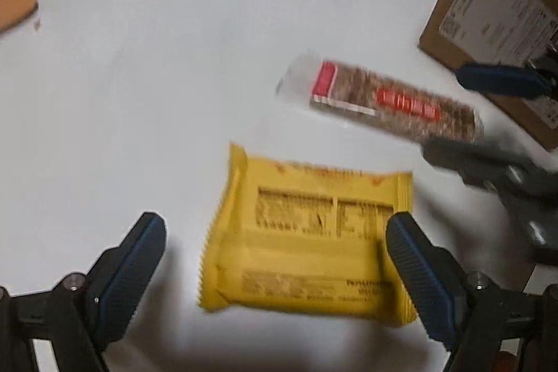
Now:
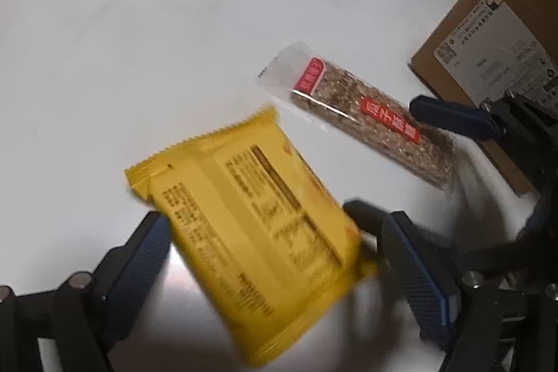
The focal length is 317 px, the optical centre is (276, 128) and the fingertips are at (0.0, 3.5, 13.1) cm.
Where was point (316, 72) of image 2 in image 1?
[329, 75]
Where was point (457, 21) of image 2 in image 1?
out of view
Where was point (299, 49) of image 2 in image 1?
[310, 56]
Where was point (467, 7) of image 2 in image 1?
out of view
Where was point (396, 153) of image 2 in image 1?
[420, 135]
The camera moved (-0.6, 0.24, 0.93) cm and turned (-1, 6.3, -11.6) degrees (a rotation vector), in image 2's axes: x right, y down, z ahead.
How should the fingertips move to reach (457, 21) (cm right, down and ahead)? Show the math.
Match in image 1: out of view, so can't triangulate
Estimated depth ≈ 19.3 cm
Right of the camera ≈ 13.1 cm
Down from the camera ≈ -7.7 cm
Offset = (right, down, depth) - fingertips = (13.1, -7.7, 19.3) - (0.0, 3.5, 13.1) = (13.1, -11.2, 6.2) cm
Would closing now pinch that exact spot? no
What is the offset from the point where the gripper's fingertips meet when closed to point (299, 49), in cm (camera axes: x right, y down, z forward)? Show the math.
Match in image 1: (310, 56)
Lens distortion: small
Corrected for the turn = (310, 56) rotated by (1, -6.3, 11.6) degrees = (290, 56)
Shift in x = 290 - 299 = -9 px, too small to triangulate
Estimated depth ≈ 21.3 cm
Right of the camera ≈ 1.6 cm
Down from the camera ≈ -5.5 cm
Offset = (right, down, depth) - fingertips = (1.6, -5.5, 21.3) - (0.0, 3.5, 13.1) = (1.6, -9.0, 8.2) cm
Would closing now pinch that exact spot? no
